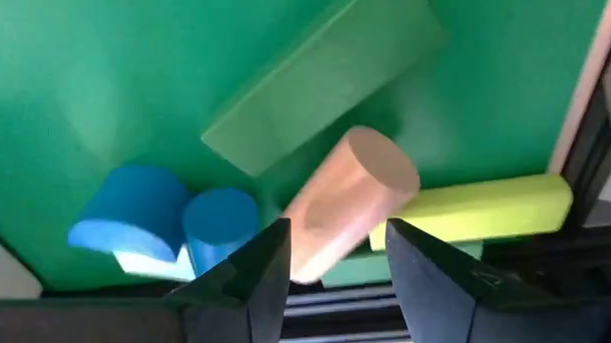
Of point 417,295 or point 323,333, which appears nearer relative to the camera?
point 417,295

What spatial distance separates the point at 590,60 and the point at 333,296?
14.4 centimetres

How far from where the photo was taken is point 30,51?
0.099 meters

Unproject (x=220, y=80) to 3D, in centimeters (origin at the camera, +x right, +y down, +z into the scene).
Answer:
(-2.8, -3.0, 10.5)

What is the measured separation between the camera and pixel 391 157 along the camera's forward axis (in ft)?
0.360

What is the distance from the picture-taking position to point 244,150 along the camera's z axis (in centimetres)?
11.6

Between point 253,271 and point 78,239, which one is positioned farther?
point 78,239

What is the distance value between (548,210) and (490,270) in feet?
0.227

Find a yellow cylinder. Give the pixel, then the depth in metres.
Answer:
(487, 206), 0.116 metres

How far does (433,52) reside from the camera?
98 mm

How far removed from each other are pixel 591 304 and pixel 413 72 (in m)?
0.082

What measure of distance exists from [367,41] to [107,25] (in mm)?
75

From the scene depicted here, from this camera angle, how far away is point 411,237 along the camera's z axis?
87 mm

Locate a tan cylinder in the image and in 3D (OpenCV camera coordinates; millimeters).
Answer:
(347, 206), at (14, 12, 106)

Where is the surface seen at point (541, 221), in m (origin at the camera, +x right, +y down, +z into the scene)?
(0.091, 0.019, 0.121)

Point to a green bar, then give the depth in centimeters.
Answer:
[322, 82], 9.8 centimeters

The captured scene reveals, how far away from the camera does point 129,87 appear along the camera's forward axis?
0.351 feet

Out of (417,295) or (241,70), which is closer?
(417,295)

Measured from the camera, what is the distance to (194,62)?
0.101 m

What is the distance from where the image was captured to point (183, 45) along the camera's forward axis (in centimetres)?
9.8
